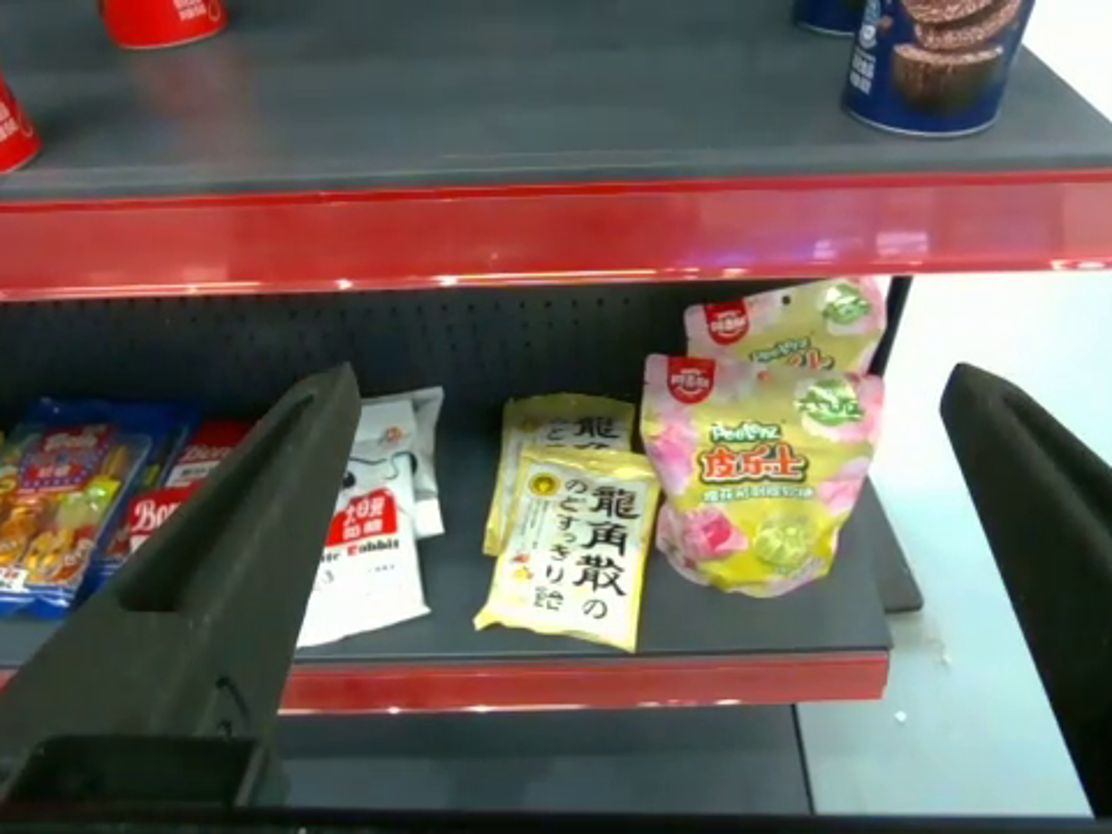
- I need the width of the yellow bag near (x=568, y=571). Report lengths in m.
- roughly 0.119 metres
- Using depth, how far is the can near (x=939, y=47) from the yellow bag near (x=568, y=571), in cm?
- roughly 46.9 centimetres
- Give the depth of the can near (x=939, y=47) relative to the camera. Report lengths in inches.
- roughly 11.8 inches
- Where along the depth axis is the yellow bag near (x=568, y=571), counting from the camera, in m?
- roughly 0.647 metres
